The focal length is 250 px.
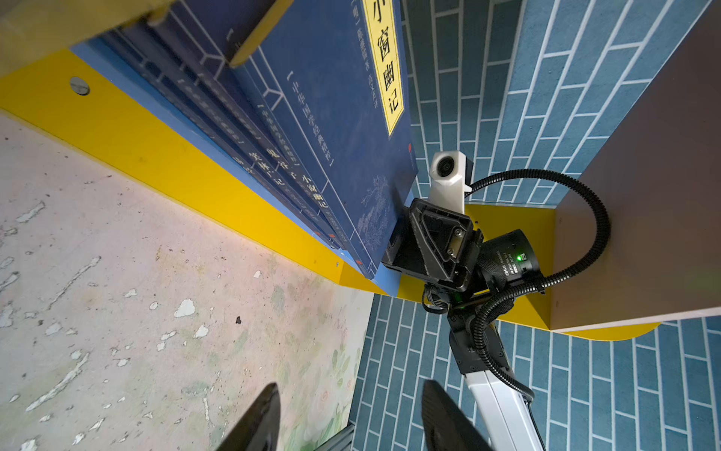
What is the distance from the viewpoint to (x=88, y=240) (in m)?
0.192

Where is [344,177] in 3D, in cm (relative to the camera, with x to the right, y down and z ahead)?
(-0.4, -3.9, 15.5)

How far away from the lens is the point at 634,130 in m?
0.252

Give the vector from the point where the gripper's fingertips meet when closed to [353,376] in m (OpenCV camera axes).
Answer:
(0.008, 0.308, 0.659)

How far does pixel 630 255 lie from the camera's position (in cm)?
23.2

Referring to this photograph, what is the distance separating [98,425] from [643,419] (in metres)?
0.986

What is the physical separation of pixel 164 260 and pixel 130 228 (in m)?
0.039

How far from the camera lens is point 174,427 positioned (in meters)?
0.267

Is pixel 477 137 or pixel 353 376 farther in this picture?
pixel 353 376

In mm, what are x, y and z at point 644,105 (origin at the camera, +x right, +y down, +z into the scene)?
(280, -126, 242)

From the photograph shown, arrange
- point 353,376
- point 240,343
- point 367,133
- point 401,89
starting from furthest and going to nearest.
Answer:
point 353,376 > point 240,343 > point 401,89 > point 367,133

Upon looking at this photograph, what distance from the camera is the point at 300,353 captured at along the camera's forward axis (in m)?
0.478

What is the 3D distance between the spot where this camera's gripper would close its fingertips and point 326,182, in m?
0.096

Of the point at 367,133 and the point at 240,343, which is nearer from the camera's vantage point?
the point at 367,133

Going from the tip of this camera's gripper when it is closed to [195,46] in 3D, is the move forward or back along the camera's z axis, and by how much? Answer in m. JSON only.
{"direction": "back", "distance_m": 0.019}

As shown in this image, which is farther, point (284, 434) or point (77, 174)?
point (284, 434)

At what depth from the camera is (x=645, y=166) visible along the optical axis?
0.750ft

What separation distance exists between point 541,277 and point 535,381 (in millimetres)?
586

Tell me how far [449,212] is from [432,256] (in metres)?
0.047

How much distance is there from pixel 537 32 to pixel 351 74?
43.6 centimetres

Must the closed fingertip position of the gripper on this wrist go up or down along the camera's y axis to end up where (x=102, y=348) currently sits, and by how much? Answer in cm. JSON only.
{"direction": "down", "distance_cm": 2.6}

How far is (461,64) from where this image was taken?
45.1cm

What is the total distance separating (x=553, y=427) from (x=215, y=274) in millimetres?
845

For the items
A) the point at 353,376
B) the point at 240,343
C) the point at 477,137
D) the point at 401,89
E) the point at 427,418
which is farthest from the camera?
the point at 353,376

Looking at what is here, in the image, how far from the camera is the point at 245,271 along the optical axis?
0.334 m

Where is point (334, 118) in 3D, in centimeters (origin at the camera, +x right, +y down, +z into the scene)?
(-0.9, -6.2, 13.1)

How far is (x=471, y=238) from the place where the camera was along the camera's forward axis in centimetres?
23.9
